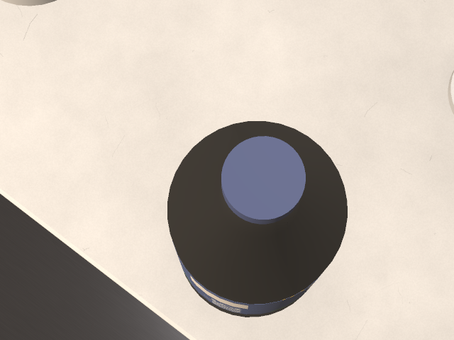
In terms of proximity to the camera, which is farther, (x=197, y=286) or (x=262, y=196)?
(x=197, y=286)

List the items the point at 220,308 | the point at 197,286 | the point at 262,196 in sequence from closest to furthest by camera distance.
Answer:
the point at 262,196
the point at 197,286
the point at 220,308

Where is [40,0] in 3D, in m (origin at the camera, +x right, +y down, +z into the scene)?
(-0.098, -0.090, 0.923)

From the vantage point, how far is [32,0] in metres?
0.921

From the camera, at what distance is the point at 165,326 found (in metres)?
1.586

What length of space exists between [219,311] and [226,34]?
14.8cm

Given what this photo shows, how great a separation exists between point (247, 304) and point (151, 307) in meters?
0.158

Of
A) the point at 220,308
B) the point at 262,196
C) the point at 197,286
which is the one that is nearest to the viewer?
the point at 262,196

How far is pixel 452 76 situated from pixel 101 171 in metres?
0.192

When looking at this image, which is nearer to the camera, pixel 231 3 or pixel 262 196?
pixel 262 196

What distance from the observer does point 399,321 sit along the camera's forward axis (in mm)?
913

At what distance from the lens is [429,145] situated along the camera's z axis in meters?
0.925

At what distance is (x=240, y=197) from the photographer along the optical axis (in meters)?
0.618

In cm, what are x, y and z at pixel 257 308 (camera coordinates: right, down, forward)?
(1.4, 6.4, 80.7)

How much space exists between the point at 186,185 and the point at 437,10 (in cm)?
26.7

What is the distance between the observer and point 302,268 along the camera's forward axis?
71.5cm

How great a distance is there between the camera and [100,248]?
91.8 cm

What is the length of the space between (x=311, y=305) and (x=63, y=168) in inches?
5.89

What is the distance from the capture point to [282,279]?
71.6cm

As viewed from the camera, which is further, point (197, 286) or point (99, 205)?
point (99, 205)

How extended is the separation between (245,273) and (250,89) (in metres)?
0.236

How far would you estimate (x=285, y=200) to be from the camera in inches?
24.34

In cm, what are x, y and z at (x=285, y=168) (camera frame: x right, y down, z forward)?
(2.1, -0.1, 62.0)
